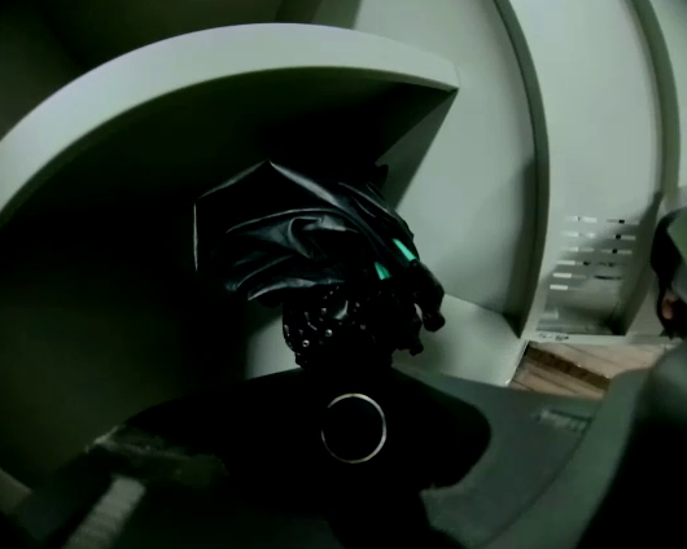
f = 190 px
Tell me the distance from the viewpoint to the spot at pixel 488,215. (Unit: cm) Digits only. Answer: 12.6
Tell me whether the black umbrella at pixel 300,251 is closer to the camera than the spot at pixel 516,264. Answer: yep
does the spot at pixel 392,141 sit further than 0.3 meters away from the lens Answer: nope
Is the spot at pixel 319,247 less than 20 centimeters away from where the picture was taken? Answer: yep
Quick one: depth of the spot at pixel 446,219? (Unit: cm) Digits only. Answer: 16.0
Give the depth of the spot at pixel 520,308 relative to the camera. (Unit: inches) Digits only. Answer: 5.2
